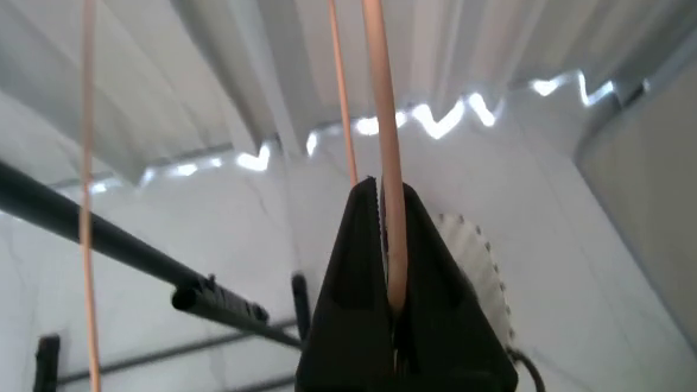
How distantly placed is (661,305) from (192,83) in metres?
1.412

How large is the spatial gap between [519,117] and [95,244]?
1.308 m

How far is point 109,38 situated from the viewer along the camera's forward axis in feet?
2.902

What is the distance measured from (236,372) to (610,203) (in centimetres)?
116.9

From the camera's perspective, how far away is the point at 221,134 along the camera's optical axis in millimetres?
1239

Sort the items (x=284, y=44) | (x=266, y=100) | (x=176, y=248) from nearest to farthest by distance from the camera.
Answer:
(x=284, y=44)
(x=266, y=100)
(x=176, y=248)

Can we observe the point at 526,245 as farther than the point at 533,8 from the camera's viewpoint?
Yes

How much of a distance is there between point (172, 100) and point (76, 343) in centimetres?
74.9

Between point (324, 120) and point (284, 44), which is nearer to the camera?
point (284, 44)

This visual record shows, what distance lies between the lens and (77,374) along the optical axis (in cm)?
102.7

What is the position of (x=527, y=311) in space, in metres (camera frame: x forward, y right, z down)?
(1.034, 0.487, 0.316)

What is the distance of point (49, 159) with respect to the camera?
1.186 metres

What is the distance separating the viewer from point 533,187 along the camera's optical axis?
3.881 feet

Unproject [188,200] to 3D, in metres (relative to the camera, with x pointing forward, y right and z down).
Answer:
(1.236, -0.521, 0.014)

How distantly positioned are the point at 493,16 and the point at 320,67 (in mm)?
460

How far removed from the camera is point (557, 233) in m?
1.116

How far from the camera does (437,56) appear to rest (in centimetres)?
106.2

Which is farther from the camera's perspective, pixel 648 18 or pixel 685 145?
pixel 648 18

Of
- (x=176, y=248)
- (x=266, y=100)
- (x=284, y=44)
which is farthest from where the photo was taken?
(x=176, y=248)

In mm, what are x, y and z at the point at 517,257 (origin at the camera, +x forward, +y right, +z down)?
(1096, 484, 177)

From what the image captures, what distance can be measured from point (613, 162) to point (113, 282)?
151.4 cm

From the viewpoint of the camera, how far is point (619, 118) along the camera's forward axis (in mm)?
1059

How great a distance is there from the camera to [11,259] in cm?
118.9
